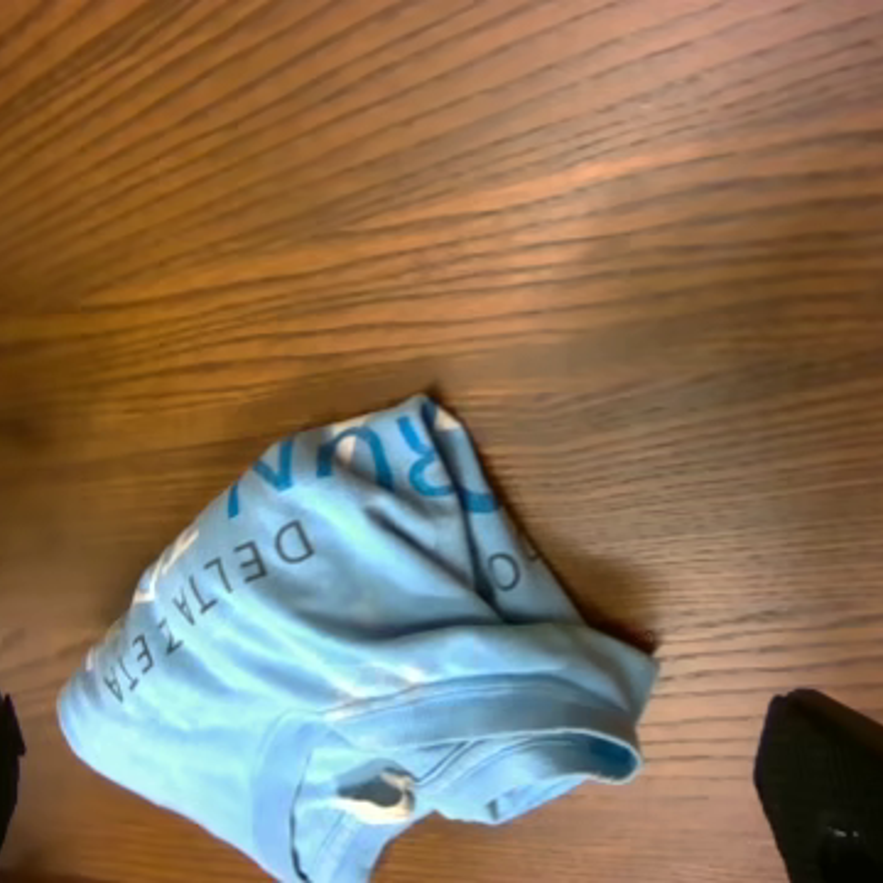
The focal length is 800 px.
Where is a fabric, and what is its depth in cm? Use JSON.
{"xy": [349, 678], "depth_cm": 29.3}
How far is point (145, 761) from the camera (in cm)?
35.6
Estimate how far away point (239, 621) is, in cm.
30.1
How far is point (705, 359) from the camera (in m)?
0.260
